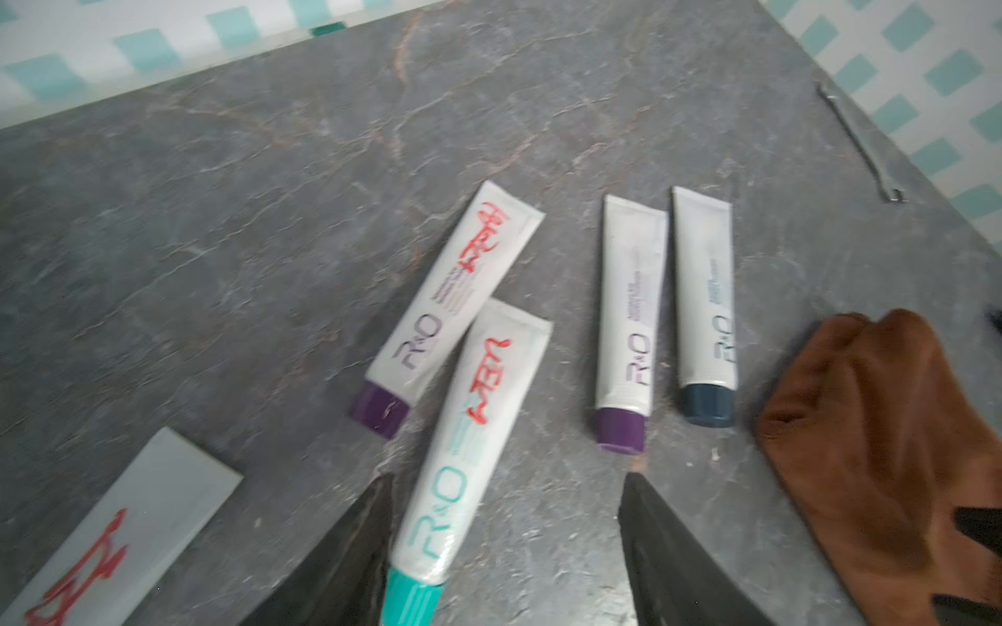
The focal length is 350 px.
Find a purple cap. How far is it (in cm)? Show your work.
Position in the image: (617, 422)
Edges: (596, 430), (644, 432)
Apparent size = √((644 - 596)² + (432 - 430)²) = 48 px
Actual size ≈ 2.5 cm
Distance from the camera = focal length · actual size / apparent size = 350 · 2.5 / 48 = 18.2 cm
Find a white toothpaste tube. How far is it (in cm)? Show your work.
Position in the image: (499, 223)
Edges: (366, 425), (515, 197)
Apparent size = √((515 - 366)² + (425 - 197)²) = 272 px
Actual size ≈ 16.1 cm
Distance from the camera = focal length · actual size / apparent size = 350 · 16.1 / 272 = 20.7 cm
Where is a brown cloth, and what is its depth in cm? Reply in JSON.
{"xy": [878, 444], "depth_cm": 21.5}
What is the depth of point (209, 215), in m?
0.212
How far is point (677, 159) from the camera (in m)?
0.286
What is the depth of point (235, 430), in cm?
18.2
